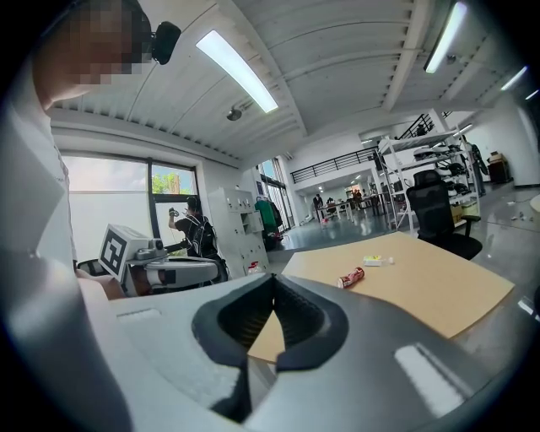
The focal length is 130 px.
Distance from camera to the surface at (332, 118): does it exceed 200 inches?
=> No
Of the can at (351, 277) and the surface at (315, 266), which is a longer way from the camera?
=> The surface at (315, 266), by depth.
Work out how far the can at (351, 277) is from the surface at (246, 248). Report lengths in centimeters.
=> Around 191.3 centimeters.
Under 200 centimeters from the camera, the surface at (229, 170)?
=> No
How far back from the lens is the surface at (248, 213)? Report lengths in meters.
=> Approximately 2.464 meters.
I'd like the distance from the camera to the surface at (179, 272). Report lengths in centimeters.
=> Around 14.6 centimeters.
